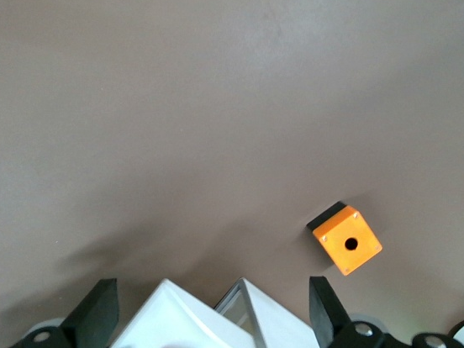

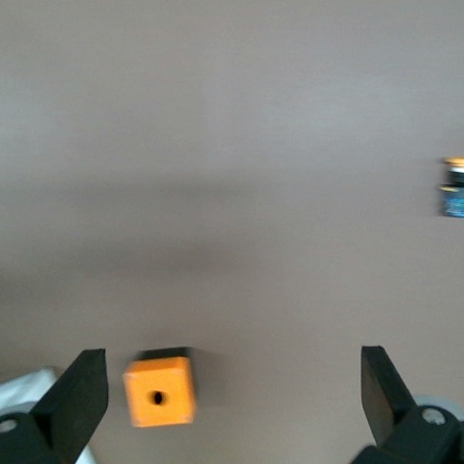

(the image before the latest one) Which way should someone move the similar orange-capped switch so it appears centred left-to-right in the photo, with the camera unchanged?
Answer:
left
